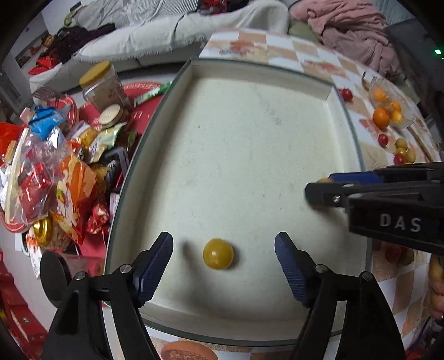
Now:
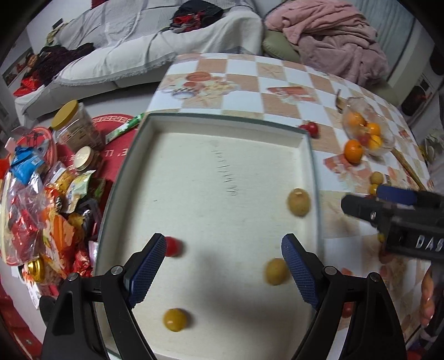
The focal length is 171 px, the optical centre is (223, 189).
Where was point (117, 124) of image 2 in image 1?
[146, 90]
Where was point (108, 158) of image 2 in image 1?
[137, 118]
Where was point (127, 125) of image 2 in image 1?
[157, 90]
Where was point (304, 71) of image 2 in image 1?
[333, 54]
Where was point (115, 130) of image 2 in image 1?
[144, 94]
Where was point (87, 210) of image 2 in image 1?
[113, 161]
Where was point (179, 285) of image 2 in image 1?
[242, 206]
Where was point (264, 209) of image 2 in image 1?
[319, 142]
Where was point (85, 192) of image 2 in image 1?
[112, 144]
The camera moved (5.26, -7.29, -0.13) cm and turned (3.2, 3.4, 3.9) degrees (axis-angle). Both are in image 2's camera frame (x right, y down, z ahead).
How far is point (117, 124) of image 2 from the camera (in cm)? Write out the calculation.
Match in image 1: (146, 90)
Lens distortion: too large to triangulate
Depth by eye ~ 49.1 cm
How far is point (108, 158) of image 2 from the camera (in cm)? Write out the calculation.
Match in image 1: (137, 118)
Lens distortion: too large to triangulate
Depth by eye ~ 43.2 cm
